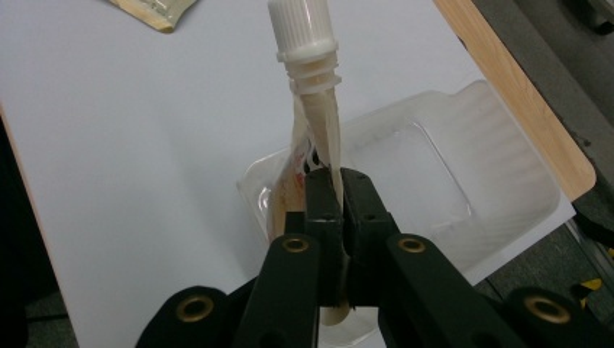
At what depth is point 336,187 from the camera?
0.10 m

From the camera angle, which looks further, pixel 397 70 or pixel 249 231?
pixel 397 70

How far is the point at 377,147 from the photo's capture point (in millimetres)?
336

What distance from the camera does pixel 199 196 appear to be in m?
0.29

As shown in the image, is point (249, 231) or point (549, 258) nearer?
point (249, 231)

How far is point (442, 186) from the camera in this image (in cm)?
33.6

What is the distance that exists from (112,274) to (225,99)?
188 mm

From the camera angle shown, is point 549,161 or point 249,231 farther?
point 549,161

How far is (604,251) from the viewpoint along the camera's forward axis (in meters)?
1.07

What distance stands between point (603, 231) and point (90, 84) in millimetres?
1430

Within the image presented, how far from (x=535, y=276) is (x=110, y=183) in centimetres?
124.5

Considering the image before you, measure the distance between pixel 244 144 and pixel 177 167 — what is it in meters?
0.07

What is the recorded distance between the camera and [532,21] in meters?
1.35

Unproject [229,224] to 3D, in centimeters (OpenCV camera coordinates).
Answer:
(-6.9, 4.5, 28.5)

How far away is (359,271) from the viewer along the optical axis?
0.267ft

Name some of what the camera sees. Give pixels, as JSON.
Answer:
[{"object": "white screw cap", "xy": [303, 34]}]

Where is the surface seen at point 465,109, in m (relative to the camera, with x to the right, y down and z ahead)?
(0.152, -0.062, 0.298)

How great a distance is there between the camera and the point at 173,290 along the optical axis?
260 millimetres
